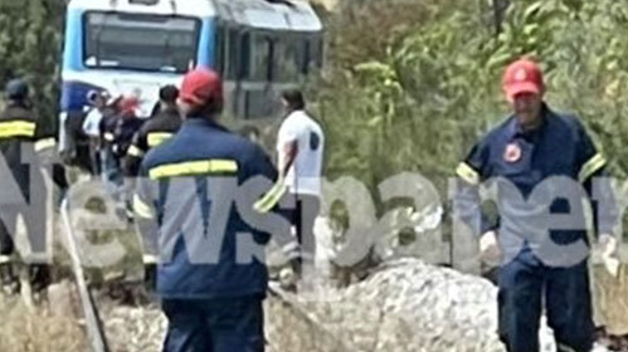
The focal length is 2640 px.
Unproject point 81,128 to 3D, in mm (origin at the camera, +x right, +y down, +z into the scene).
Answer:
(-3435, -696, 38861)

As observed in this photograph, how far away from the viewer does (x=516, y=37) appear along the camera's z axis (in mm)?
33536

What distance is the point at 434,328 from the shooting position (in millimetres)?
19523

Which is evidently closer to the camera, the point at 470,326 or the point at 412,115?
the point at 470,326

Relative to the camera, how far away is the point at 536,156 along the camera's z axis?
13.6 metres

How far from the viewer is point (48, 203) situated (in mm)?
22436

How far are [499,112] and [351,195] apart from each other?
1890 millimetres

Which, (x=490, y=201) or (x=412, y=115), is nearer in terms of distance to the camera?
(x=490, y=201)

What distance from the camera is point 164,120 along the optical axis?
876 inches

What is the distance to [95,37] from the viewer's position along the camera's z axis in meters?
38.5

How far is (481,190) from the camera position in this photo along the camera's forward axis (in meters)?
13.9

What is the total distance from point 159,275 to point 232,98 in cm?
2514

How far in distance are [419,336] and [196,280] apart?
20.6 ft

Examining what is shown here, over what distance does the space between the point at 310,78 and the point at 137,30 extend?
216 inches

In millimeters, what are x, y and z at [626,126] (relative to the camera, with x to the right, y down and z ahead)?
(2870, -458, 24282)

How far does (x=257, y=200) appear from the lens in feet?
40.5

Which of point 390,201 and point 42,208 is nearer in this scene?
point 42,208

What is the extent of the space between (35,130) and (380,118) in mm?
9669

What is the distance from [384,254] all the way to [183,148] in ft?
42.2

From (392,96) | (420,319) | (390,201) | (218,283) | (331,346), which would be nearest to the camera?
(218,283)

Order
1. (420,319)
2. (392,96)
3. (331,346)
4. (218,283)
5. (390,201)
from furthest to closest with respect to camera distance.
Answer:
(392,96)
(390,201)
(420,319)
(331,346)
(218,283)

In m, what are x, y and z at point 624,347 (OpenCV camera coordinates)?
(2.08, 1.15, 17.68)

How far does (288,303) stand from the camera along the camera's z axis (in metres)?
20.4
